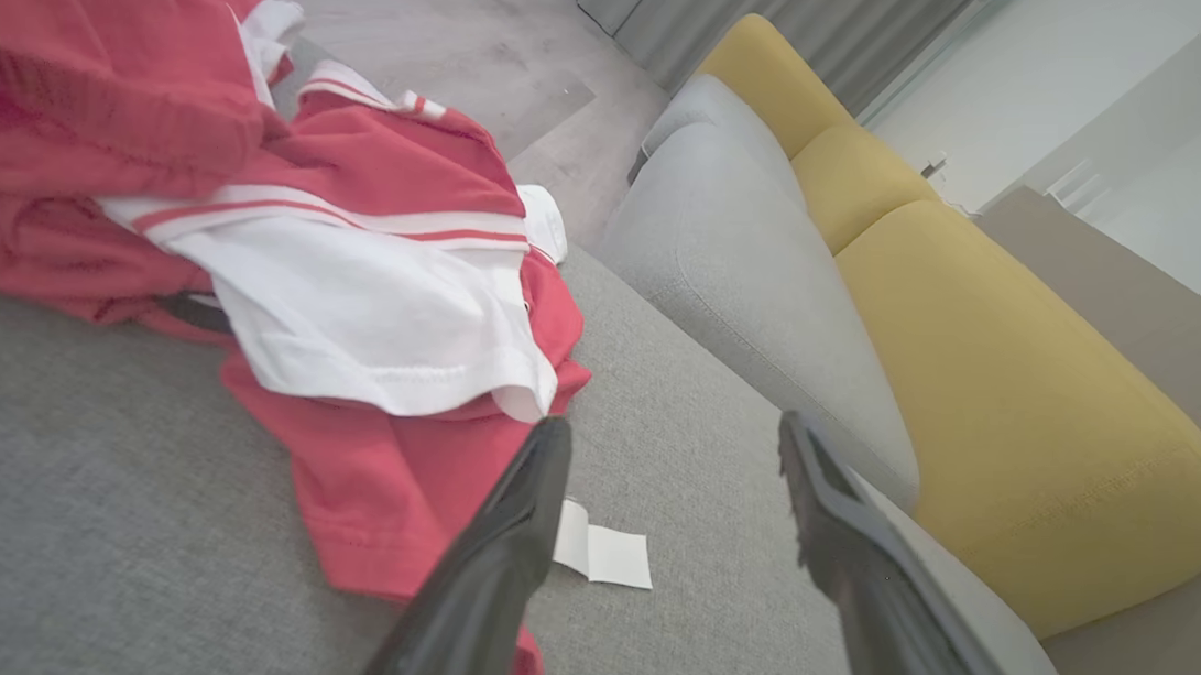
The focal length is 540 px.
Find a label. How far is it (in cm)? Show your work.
Pixel: (602, 552)
Opposite edges: (590, 580), (615, 531)
Size in pixels = √((615 − 590)² + (580 − 531)²) = 55 px
Physical size ≈ 2.5 cm
Depth = focal length × physical size / size in pixels = 540 × 2.5 / 55 = 24.5 cm
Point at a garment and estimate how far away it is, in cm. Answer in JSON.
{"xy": [329, 262], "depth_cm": 16.6}
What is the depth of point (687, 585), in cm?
25.7
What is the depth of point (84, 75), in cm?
11.7
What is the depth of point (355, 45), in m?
1.10
